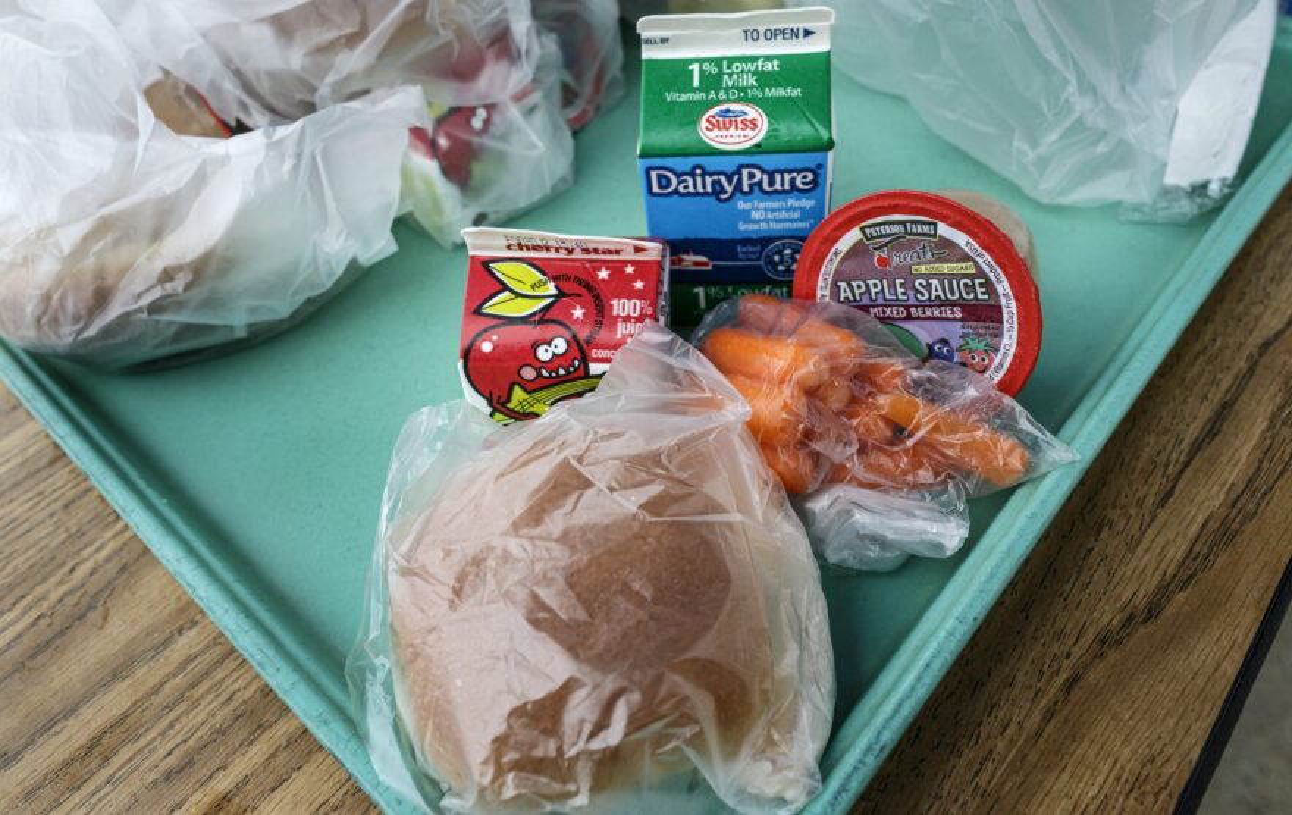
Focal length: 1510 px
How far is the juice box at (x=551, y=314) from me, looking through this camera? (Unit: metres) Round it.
approximately 0.51 metres
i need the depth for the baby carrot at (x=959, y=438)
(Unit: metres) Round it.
approximately 0.50 metres
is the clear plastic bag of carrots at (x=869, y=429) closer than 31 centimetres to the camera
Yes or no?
no
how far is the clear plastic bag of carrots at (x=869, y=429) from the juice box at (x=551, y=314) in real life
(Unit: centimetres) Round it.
approximately 11 centimetres
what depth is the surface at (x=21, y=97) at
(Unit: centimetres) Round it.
approximately 53 centimetres
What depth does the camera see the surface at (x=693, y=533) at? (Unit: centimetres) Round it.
approximately 45 centimetres
